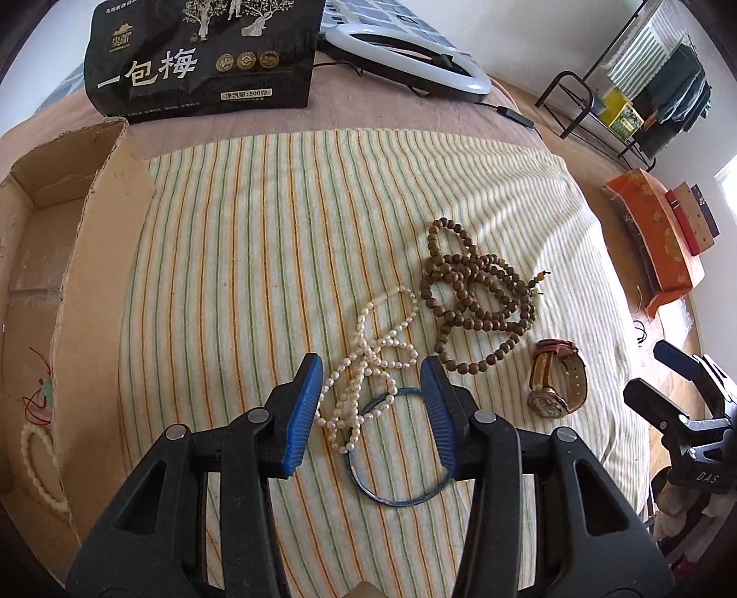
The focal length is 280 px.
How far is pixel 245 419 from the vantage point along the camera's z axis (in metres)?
0.07

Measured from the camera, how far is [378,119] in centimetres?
23.6

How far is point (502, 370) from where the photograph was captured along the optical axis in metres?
0.17

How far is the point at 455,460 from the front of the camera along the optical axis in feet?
0.20

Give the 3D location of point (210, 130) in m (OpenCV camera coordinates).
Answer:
(-0.135, -0.135, 0.185)

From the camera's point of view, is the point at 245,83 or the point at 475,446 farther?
the point at 245,83

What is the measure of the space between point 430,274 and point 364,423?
9.7 centimetres

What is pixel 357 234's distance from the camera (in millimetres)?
174

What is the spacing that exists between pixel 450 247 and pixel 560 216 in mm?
168

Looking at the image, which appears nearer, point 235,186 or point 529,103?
point 235,186

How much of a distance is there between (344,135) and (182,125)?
0.15 m

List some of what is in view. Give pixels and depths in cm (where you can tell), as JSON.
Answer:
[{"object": "striped blanket", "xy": [258, 257], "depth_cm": 15.3}, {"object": "watch", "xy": [558, 383]}, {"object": "pearl necklace", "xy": [369, 363]}]

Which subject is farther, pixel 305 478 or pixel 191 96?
pixel 191 96

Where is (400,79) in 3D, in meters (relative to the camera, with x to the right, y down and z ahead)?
(0.035, -0.240, 0.257)

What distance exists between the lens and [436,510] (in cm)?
12.5

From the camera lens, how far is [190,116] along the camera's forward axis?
18.7 centimetres

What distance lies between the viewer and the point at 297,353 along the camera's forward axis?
0.14m

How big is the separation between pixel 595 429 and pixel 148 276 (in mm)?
359
